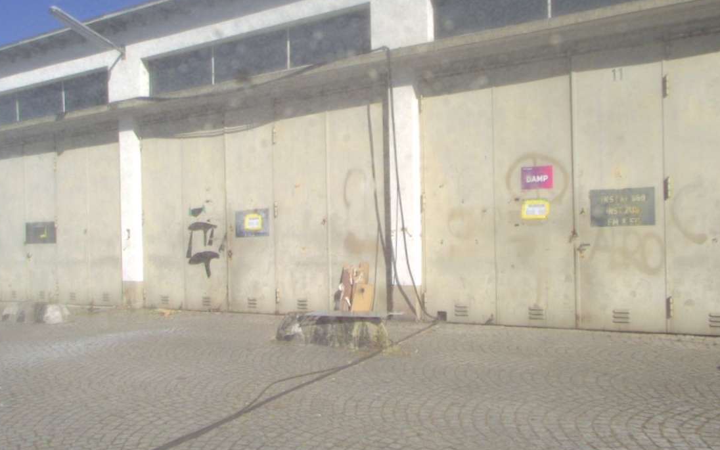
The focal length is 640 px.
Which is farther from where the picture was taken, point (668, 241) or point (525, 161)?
point (525, 161)

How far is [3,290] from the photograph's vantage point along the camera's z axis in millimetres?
14938

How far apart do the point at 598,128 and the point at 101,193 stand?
9.71 metres

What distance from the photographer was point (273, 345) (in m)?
7.85

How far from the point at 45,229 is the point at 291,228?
683cm

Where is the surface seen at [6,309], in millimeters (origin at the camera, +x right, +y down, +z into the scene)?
(-7370, 1699, 12944)

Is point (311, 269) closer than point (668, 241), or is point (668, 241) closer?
point (668, 241)

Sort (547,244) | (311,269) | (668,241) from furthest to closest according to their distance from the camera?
(311,269) > (547,244) > (668,241)

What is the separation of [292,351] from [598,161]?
463cm

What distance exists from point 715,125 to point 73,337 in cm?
879

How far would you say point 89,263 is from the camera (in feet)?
44.1

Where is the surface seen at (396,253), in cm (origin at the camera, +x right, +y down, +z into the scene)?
(54, 42, 988)

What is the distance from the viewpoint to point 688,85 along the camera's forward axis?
8205mm

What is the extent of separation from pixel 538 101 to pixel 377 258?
10.6 feet

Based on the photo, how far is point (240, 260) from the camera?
37.6 ft

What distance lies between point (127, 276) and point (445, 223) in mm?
6749

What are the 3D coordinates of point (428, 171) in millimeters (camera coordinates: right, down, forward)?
(1015, -766, 9798)

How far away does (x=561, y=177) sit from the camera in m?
8.89

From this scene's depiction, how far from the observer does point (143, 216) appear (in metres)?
12.7

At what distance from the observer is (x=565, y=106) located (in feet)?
29.1

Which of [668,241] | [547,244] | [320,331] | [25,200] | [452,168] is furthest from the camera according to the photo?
[25,200]

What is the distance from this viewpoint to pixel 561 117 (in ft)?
29.1

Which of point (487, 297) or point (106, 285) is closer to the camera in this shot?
point (487, 297)
